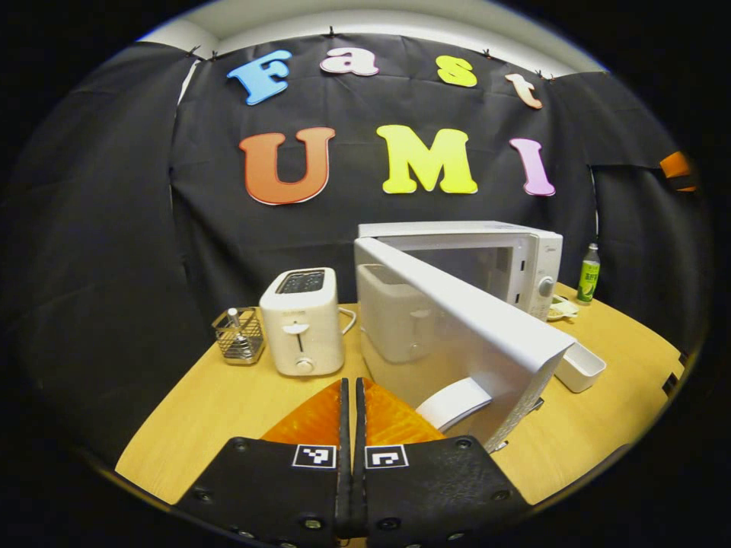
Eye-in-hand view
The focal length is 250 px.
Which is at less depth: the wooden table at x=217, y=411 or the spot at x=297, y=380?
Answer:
That's the wooden table at x=217, y=411.
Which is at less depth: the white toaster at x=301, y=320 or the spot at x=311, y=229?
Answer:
That's the white toaster at x=301, y=320.
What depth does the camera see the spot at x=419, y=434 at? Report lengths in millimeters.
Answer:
Looks like 77 millimeters.
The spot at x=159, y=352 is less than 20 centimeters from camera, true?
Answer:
no
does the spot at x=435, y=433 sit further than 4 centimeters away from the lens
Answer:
yes
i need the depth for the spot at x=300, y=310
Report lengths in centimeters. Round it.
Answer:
Roughly 33 centimeters from the viewpoint.
